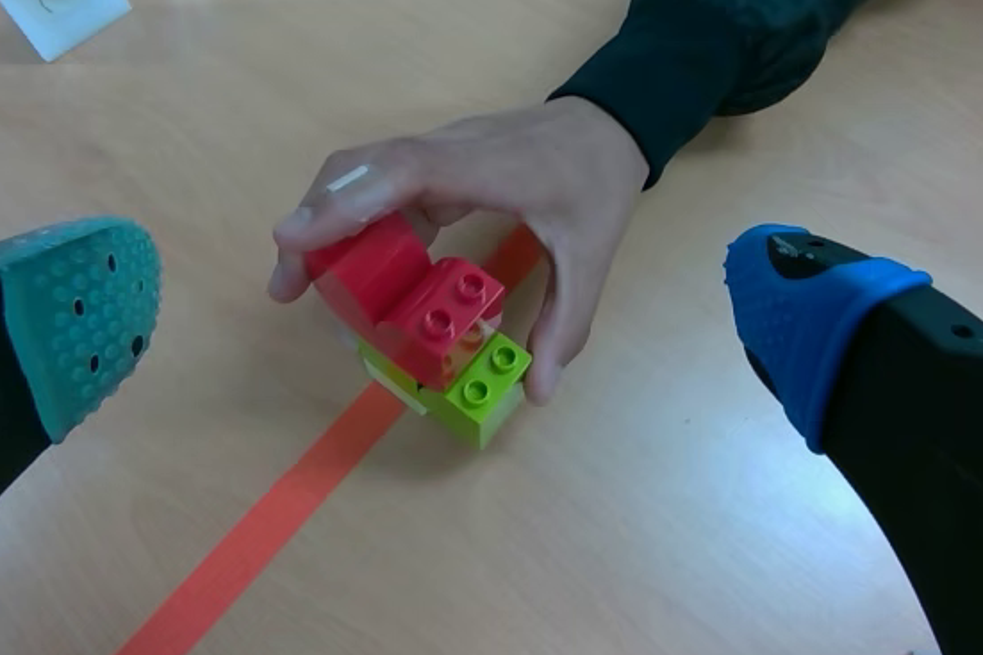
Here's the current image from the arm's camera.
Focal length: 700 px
i need the depth for the green brick seen at x=484, y=397
(in cm) Roughly is fine.

25 cm from the camera.

For my lab report, what is the width of the small red studded block seen at x=432, y=334? (in cm) Roughly is fine.

Best guess: 4 cm.

depth from camera for the small red studded block seen at x=432, y=334
(in cm) Roughly is fine.

It's 22 cm away.

Measure the straight-line distance from the small red studded block seen at x=432, y=334 to the green brick seen at x=484, y=397. (in cm) Roughly is fine.

Best guess: 4 cm.

